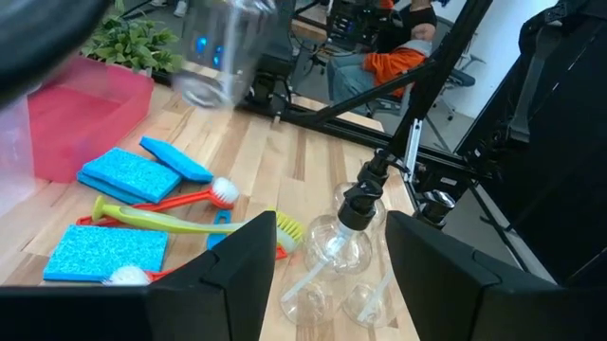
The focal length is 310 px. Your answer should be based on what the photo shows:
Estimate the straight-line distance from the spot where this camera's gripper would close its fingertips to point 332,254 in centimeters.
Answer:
19.5

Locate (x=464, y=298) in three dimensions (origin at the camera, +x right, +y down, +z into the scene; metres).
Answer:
(0.033, 0.026, 0.063)

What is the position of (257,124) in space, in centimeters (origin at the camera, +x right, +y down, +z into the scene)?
(-10.9, -11.2, 70.0)

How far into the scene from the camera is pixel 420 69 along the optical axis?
2.201ft

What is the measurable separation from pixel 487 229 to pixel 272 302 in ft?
8.276

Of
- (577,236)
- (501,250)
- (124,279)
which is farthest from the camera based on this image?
(501,250)

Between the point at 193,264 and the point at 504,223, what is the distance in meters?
2.883

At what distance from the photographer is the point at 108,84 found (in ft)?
1.874

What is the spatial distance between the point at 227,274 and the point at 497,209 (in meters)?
2.978

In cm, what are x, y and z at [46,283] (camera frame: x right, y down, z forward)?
(-26.0, 11.1, 30.6)

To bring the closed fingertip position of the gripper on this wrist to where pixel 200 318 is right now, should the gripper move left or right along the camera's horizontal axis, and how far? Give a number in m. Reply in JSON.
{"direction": "left", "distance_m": 0.027}

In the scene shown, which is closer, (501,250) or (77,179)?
(77,179)

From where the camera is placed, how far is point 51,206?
0.375 metres

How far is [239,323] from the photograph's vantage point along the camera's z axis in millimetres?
67

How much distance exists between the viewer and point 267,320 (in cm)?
34.7

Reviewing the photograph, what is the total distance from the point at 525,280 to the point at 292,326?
13.13 inches

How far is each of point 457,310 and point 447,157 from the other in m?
0.855

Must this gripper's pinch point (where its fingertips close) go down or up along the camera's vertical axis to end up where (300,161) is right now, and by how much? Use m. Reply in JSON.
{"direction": "up", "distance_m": 0.044}

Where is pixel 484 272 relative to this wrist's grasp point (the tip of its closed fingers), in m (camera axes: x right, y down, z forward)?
(0.027, 0.001, -0.046)

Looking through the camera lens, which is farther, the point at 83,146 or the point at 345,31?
the point at 345,31

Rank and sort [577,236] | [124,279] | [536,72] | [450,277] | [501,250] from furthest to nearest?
[501,250]
[577,236]
[536,72]
[124,279]
[450,277]

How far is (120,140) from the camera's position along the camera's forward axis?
51.1 centimetres

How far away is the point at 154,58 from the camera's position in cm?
56.4

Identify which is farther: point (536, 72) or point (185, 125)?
point (536, 72)

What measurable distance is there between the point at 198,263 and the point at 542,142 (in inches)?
112.92

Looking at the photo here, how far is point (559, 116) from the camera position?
2.191 m

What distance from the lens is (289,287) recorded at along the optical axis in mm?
363
